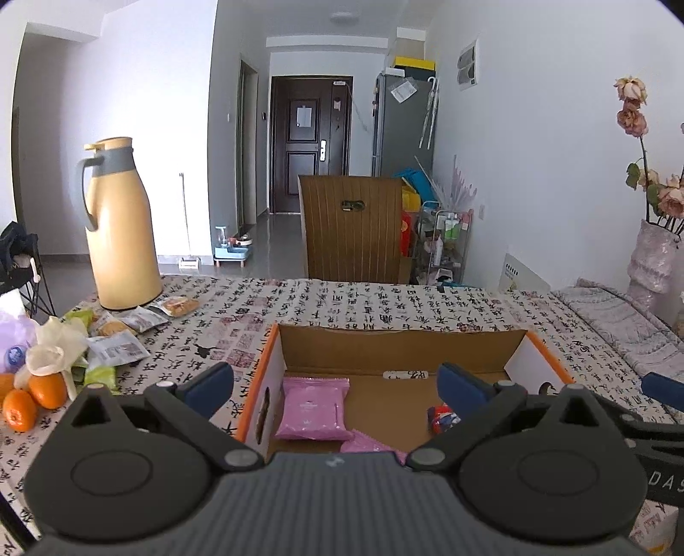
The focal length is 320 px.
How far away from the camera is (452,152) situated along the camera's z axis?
2.27m

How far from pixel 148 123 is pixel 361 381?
2.91 m

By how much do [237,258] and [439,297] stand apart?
7.869ft

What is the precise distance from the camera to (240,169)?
336.0 cm

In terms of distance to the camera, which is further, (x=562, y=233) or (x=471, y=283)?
(x=471, y=283)

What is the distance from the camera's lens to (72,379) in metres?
0.29

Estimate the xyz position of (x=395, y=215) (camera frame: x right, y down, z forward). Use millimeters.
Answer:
(222, -267, 1176)

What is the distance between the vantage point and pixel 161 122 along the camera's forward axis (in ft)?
7.21

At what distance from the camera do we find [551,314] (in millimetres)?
553

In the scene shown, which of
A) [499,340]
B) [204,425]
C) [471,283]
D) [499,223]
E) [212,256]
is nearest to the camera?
[204,425]

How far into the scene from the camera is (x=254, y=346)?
0.44 m

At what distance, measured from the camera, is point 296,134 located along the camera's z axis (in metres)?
4.29

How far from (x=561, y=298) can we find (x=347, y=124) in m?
4.33

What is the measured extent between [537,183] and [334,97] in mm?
3765

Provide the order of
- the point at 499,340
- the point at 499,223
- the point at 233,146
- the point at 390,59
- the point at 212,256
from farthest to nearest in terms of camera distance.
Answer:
the point at 390,59 > the point at 233,146 > the point at 212,256 > the point at 499,223 > the point at 499,340

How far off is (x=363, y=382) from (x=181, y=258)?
108.71 inches

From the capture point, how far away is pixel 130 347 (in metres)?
0.37

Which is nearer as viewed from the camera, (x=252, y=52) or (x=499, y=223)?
(x=499, y=223)

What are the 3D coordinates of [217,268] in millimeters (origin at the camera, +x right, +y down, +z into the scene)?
(-1044, -156, 2679)

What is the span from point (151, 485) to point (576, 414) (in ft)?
0.36

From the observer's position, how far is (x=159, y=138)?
2254 millimetres

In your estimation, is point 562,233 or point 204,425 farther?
point 562,233

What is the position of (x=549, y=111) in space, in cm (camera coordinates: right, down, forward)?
(91.7, -74.8, 99.2)
